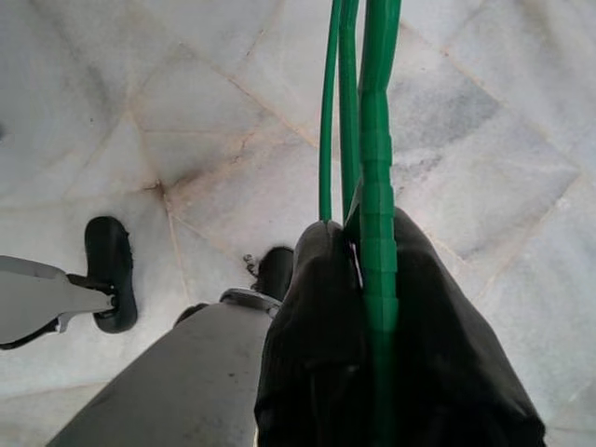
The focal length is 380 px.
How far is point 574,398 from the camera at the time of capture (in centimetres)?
68.5

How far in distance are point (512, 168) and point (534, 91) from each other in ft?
0.43

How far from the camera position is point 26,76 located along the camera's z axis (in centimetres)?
60.5

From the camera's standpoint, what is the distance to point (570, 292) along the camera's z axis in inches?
26.29

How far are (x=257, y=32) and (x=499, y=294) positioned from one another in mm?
607

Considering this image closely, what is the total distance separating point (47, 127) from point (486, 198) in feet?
2.43

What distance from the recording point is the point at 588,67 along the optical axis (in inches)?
25.08

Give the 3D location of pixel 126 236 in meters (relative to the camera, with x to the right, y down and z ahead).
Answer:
(-0.282, 0.027, 0.628)

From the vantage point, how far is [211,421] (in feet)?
0.38

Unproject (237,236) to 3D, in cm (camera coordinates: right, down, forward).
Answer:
(-9.9, 2.7, 63.4)

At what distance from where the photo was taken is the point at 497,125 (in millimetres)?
637

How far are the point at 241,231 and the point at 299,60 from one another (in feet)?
0.97

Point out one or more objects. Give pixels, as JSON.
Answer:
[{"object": "green wire hanger", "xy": [372, 140]}]

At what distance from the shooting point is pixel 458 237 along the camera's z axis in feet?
2.14

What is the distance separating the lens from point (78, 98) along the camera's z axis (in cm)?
61.0
